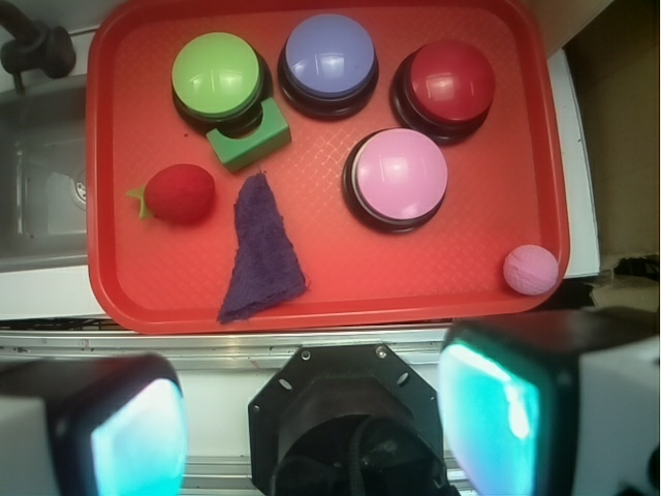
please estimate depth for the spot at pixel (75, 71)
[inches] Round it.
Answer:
Around 12 inches.
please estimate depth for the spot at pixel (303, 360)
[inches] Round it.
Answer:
Around 11 inches.
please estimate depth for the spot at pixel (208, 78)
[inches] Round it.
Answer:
Around 10 inches.
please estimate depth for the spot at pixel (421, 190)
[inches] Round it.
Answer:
Around 11 inches.
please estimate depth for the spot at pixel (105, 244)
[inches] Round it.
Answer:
Around 11 inches.
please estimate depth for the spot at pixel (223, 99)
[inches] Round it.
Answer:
Around 10 inches.
